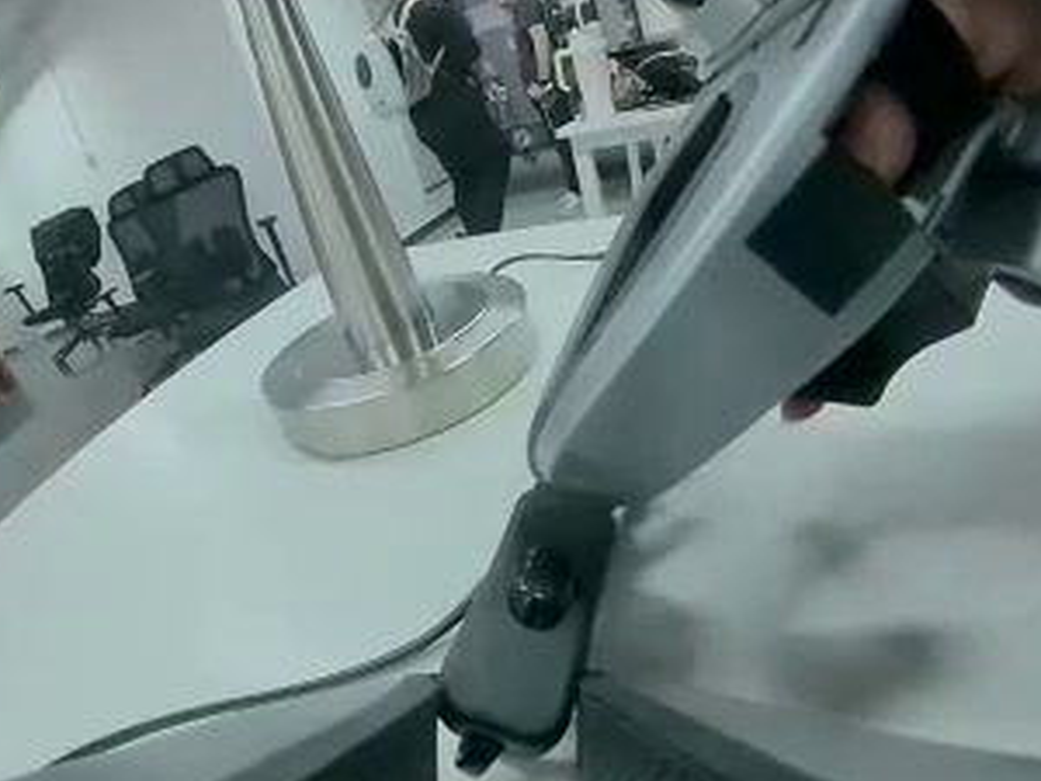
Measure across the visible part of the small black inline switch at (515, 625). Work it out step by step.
Real size: about 2.5 cm
Endpoints: (468, 611), (587, 648)
Size in the image = sqrt((587 - 468)^2 + (648 - 611)^2) = 125 px
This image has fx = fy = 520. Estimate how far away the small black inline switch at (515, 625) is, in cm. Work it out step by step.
Distance = focal length * real size / size in the image = 520 * 2.5 / 125 = 10.4 cm
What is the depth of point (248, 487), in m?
0.234
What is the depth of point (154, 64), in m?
2.507
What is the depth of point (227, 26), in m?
2.296
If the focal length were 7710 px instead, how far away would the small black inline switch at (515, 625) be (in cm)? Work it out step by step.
Distance = focal length * real size / size in the image = 7710 * 2.5 / 125 = 154.2 cm
